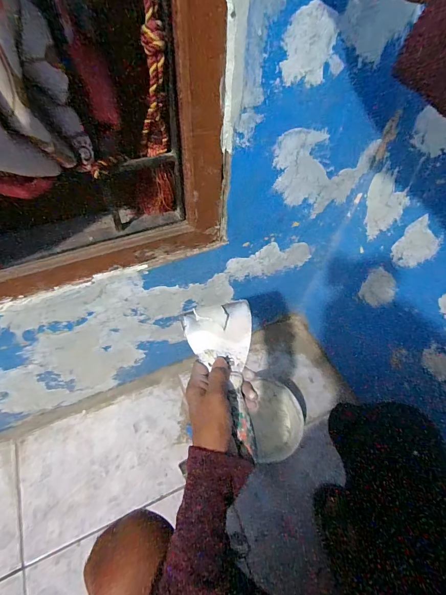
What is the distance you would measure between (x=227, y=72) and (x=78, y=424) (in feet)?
2.60

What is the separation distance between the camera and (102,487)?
691 mm

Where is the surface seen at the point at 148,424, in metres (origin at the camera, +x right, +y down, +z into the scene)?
(-0.191, 0.324, 0.772)

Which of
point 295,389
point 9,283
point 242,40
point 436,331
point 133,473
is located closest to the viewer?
point 242,40

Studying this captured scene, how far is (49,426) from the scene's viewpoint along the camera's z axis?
0.74m

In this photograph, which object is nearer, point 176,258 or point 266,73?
point 266,73

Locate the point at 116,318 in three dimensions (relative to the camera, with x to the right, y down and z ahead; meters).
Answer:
(-0.196, 0.038, 0.558)

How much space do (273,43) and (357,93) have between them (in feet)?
0.49

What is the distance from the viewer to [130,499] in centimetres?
68.6

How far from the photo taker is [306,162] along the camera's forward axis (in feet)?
1.49

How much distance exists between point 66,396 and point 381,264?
742 mm

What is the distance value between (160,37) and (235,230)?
0.28 m

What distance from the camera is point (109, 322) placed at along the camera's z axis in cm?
56.0

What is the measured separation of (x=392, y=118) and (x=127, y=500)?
893 mm

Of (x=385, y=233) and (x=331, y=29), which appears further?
(x=385, y=233)

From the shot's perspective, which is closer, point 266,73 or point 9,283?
point 266,73

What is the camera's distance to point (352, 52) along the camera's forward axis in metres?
0.35

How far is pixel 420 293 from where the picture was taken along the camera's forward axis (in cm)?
51.2

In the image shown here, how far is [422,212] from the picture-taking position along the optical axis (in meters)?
0.47

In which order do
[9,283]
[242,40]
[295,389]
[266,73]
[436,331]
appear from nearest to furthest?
[242,40]
[266,73]
[9,283]
[436,331]
[295,389]

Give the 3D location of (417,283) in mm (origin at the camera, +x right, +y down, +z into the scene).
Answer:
(327, -23, 511)

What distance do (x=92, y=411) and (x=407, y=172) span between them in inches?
33.12

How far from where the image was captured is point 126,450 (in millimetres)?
735
